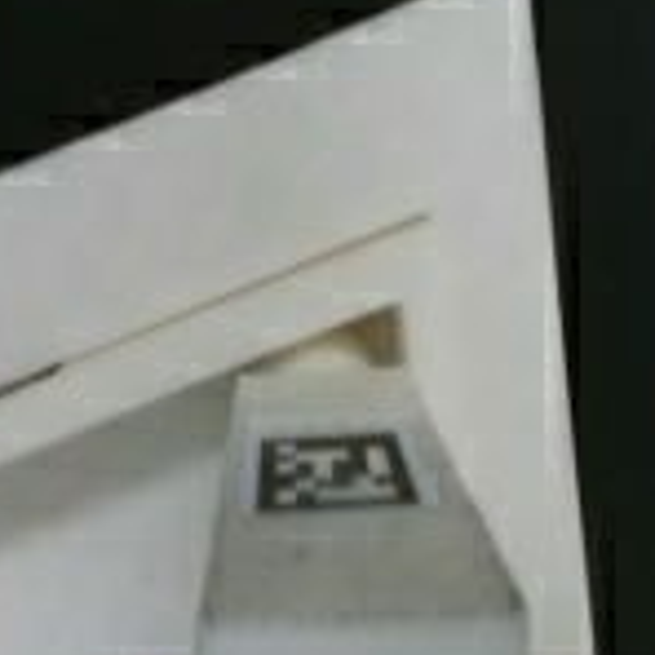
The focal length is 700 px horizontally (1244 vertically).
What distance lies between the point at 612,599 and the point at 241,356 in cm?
9.4

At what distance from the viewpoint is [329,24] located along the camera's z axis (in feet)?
0.480

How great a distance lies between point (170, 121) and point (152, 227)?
1.1cm

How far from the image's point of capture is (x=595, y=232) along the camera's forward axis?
0.500 feet

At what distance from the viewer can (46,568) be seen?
15.3cm

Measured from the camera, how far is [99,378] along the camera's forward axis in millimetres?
124

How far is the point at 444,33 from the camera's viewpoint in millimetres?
120

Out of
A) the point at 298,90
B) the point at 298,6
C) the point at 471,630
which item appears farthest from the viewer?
the point at 298,6

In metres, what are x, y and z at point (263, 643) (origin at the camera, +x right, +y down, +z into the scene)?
(-0.006, 0.016, 0.062)

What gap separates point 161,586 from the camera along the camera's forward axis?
0.507ft

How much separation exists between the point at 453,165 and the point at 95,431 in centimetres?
8.3

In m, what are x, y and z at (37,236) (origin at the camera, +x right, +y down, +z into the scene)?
(-0.051, -0.009, 0.121)

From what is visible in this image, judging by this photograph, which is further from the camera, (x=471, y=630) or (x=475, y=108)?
(x=475, y=108)

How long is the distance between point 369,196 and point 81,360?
2.12 inches

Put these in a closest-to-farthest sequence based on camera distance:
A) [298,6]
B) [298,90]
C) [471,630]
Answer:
[471,630]
[298,90]
[298,6]

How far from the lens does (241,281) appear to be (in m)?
0.123

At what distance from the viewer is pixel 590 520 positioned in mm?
159

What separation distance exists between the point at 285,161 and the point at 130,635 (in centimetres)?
7.5

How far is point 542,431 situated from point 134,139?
0.077 meters

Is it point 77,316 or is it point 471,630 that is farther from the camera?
point 77,316

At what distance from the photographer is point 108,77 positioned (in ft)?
0.478

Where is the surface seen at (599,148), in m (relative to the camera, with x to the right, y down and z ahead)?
(0.057, -0.021, 0.151)
